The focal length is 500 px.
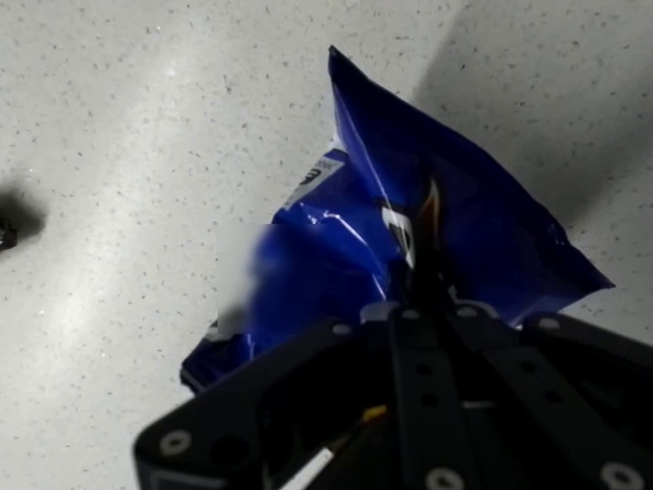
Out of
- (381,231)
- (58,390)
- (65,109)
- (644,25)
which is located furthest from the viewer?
(58,390)

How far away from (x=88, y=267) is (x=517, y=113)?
0.835ft

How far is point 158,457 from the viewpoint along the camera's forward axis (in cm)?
8.2

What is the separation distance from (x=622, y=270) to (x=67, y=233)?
31.4cm

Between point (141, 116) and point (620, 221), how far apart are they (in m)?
0.26

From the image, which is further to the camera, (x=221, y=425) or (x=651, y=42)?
(x=651, y=42)

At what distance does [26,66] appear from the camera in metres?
0.26

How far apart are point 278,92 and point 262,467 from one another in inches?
8.18

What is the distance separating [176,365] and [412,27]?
9.26 inches

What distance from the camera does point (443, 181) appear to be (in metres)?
0.15

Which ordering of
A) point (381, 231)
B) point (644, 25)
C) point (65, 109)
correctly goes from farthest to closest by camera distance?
1. point (65, 109)
2. point (644, 25)
3. point (381, 231)

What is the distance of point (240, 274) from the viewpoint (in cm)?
28.9

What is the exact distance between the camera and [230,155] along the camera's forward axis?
0.27 metres

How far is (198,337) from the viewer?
303 mm

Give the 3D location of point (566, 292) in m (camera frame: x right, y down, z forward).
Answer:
(0.075, 0.015, 0.156)

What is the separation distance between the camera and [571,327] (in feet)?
0.39

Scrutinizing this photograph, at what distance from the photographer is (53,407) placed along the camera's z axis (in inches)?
12.77

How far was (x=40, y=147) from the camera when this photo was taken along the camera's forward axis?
0.28m

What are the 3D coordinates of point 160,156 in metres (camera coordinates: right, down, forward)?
(-0.091, -0.049, 0.273)

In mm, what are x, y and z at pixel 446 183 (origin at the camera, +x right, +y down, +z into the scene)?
(37, -19, 155)

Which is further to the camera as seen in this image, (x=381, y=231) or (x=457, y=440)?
(x=381, y=231)

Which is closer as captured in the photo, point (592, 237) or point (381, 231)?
point (381, 231)

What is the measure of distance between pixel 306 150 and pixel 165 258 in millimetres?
104
